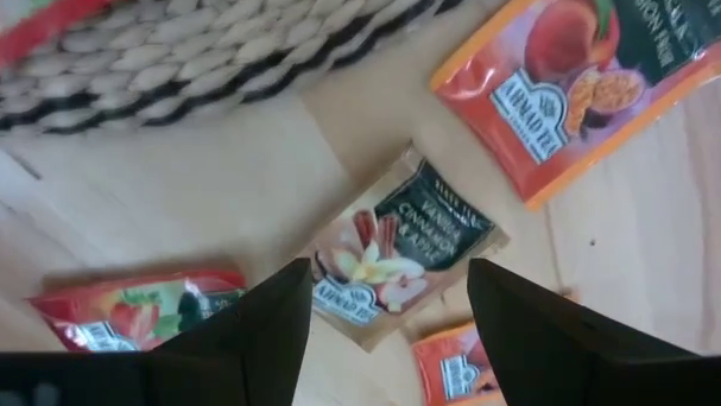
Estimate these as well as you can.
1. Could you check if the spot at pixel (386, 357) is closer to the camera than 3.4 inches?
No.
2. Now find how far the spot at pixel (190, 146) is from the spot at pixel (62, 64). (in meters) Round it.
0.04 meters.
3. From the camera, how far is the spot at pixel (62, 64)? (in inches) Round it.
4 inches.
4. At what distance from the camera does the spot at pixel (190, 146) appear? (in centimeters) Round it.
12 centimeters.
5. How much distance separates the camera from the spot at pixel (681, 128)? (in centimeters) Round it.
13 centimeters.
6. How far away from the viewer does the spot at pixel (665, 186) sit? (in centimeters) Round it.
15 centimeters.
